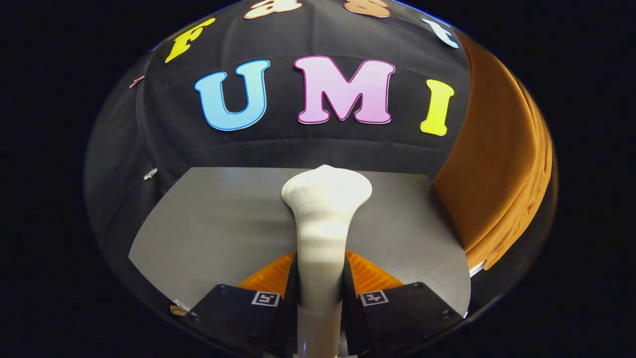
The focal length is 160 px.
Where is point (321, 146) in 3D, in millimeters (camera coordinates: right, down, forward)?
(-3, -180, 644)

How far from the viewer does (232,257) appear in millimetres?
160

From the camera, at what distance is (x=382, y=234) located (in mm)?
176

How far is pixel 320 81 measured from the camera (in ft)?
1.498

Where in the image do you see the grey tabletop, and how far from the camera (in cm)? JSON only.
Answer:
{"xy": [208, 223], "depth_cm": 19.6}

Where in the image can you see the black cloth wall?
(164, 149)

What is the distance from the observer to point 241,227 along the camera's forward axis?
195mm

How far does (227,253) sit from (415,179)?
0.316 meters

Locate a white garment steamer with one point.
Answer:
(323, 223)

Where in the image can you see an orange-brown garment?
[492, 174]

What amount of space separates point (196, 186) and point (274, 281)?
29.1cm

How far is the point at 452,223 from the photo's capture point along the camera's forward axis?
172 mm

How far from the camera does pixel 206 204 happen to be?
0.226m

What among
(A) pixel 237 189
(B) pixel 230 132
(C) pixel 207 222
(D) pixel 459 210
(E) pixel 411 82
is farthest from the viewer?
(B) pixel 230 132

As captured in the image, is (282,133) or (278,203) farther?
(282,133)

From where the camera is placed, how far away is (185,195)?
24.1 cm

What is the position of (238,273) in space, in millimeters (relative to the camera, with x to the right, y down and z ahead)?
(-98, 118, 144)

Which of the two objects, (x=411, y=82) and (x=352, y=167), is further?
(x=352, y=167)

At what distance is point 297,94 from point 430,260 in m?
0.628

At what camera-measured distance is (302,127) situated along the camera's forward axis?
0.583m

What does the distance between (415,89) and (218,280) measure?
0.814 metres
